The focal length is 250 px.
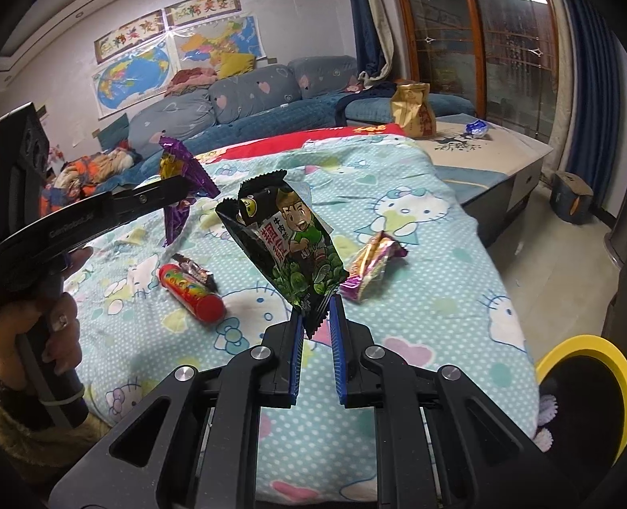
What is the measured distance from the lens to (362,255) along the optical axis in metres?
0.21

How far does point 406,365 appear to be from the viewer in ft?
0.23

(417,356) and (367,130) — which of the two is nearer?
(417,356)

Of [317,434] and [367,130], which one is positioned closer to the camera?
[317,434]

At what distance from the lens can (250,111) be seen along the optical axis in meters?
2.16

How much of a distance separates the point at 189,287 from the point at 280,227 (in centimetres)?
14.7

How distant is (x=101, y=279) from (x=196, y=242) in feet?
0.66

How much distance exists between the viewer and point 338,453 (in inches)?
4.50

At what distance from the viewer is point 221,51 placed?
1920mm

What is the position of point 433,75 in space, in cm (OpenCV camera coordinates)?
(125.8, -186.3, 185.5)

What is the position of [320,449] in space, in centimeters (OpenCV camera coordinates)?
(0.5, 12.2, 11.8)

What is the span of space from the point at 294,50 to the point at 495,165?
9.384 ft

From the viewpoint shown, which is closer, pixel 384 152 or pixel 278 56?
pixel 384 152

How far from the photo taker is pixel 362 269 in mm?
202

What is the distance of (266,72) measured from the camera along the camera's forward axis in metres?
2.11

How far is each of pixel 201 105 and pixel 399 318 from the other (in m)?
2.65

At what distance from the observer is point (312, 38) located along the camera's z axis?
7.333 ft

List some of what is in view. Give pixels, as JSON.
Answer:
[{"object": "yellow bin", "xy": [586, 345]}]
